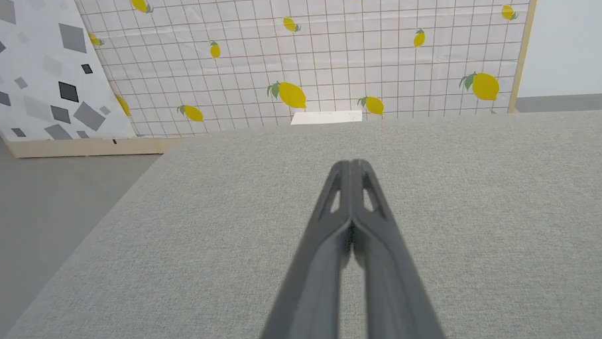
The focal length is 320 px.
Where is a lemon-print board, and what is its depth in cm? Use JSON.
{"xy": [252, 32], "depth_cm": 92.3}
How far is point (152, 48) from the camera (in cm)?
96.4
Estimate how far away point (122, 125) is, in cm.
112.4
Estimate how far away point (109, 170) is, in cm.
113.7
